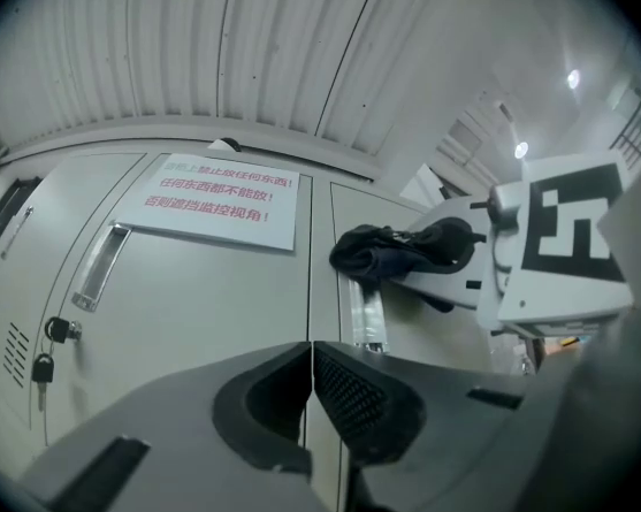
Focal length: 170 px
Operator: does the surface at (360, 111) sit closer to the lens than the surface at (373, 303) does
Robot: no
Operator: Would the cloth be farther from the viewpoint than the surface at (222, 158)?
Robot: no
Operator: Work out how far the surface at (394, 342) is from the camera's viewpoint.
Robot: 6.6 inches
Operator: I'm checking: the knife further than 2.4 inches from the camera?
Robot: no knife in view
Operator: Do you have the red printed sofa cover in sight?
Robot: no
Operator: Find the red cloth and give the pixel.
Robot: not in frame
